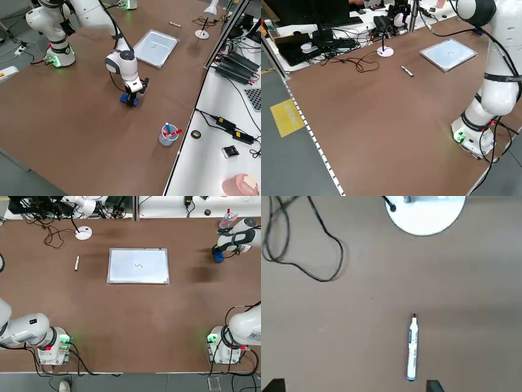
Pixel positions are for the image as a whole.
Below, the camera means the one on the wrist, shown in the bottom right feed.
Prompt: gap between jaw tips and the marker at (411, 348)? Report lengths in metres.
Response: ~0.329 metres.

